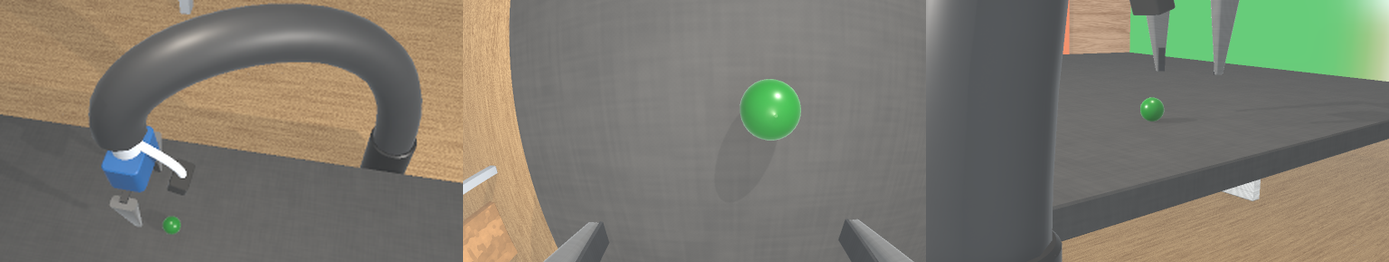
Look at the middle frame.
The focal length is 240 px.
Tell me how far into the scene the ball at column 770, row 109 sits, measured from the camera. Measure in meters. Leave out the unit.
0.106
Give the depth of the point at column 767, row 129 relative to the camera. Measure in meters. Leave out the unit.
0.110
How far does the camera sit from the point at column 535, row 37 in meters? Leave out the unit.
0.145
